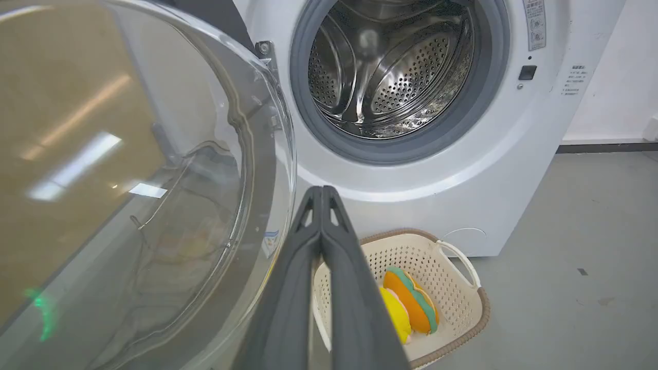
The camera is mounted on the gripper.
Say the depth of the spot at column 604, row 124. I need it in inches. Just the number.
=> 36.9
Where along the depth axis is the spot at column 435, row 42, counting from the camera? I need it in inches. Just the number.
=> 24.5
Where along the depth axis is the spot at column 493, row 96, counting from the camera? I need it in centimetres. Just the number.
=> 40.4
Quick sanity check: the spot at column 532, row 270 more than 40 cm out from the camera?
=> yep
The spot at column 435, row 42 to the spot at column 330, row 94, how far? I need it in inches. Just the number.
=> 12.5
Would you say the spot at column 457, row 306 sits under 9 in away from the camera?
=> nope
